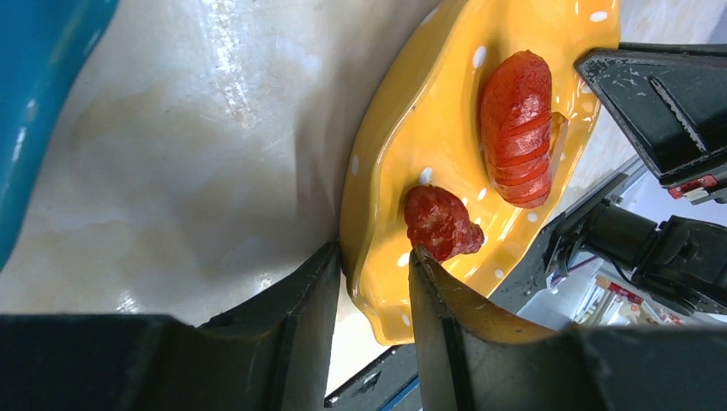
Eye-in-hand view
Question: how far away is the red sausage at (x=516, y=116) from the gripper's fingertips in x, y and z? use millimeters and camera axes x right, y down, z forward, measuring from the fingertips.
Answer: (58, -55, -4)

